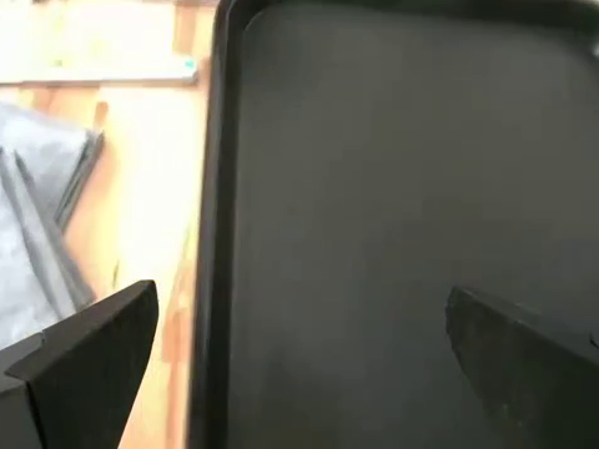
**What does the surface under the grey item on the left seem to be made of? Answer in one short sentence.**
It seems to be made of wood.

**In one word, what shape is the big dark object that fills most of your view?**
Rectangular

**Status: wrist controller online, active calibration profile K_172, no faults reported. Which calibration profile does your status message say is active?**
Profile K_172

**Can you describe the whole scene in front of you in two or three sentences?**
I'm looking down at a wooden surface with a large, dark, raised-edge tray that fills most of the view and looks empty. To its left lies a folded grey cloth, with a pale, narrow strip-like object above it. My two dark gripper fingers show at the lower left and lower right.

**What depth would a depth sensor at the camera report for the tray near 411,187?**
~0.338 meters

